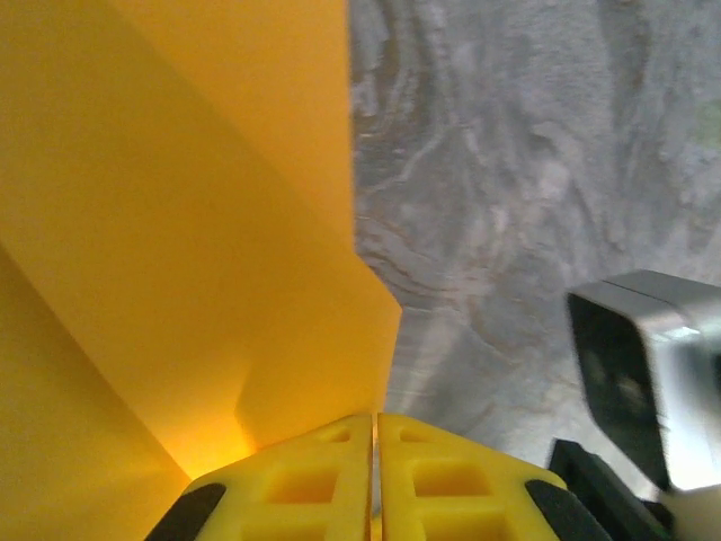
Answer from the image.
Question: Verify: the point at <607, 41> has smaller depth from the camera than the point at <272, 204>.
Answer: no

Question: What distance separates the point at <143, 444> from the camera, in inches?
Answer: 2.9

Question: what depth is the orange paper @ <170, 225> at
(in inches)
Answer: 2.8

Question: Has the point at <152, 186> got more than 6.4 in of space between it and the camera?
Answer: no

